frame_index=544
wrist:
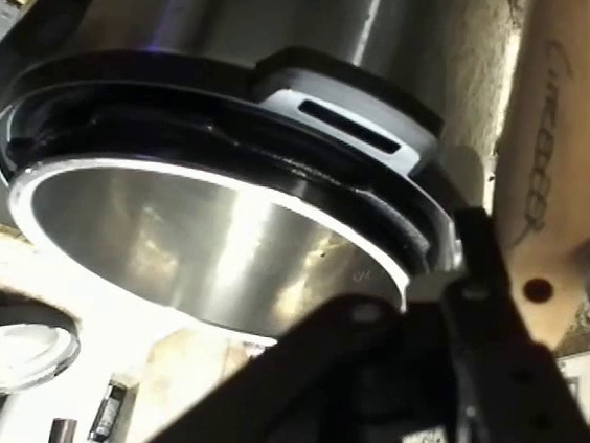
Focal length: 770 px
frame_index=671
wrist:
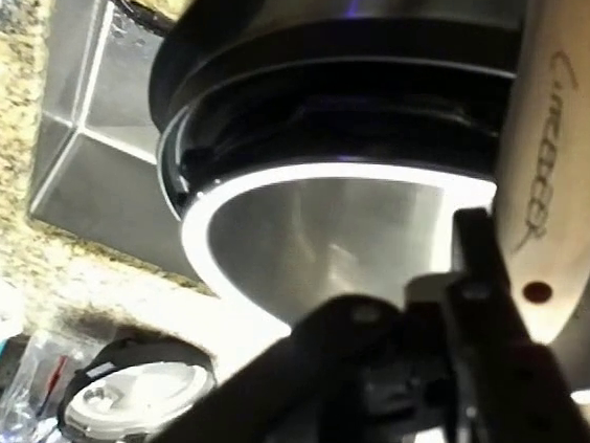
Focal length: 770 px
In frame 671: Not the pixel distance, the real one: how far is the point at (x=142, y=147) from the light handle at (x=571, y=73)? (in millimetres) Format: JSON {"value_mm": 945}
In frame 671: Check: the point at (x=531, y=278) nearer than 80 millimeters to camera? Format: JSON {"value": false}
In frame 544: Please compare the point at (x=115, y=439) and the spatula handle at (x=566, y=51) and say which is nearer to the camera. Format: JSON {"value": "spatula handle at (x=566, y=51)"}
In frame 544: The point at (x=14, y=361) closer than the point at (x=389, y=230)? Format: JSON {"value": false}
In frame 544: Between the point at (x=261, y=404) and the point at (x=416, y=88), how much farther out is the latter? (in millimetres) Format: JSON {"value_mm": 228}
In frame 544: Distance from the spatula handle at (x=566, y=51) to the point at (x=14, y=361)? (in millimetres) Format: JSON {"value_mm": 1308}
